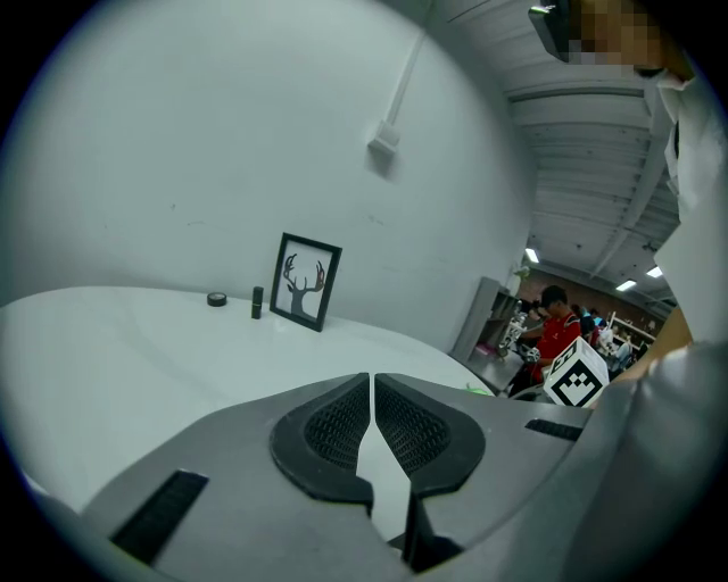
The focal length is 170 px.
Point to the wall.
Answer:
[171,136]

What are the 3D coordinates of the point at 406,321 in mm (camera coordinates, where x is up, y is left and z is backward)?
(-140, -194, -786)

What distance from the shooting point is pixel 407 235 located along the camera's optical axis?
2.065ft

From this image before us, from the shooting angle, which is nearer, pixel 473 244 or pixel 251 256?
pixel 251 256

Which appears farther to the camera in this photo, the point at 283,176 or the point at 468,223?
the point at 468,223

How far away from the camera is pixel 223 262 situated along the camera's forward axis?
0.376m

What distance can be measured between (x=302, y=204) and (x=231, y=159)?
0.222 m

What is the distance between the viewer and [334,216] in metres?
0.481

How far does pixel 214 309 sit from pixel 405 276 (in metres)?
0.642

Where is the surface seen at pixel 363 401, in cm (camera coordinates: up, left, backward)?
(-6.6, 0.1, -9.3)

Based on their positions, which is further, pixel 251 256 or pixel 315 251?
pixel 251 256

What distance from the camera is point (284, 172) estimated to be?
375 millimetres

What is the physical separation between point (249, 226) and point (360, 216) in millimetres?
321

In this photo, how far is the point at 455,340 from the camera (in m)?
1.134

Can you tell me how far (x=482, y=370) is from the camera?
99.7cm

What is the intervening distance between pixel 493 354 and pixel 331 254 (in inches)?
65.48

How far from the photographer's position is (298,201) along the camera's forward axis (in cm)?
42.0

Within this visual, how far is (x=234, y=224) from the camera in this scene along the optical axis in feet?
1.189
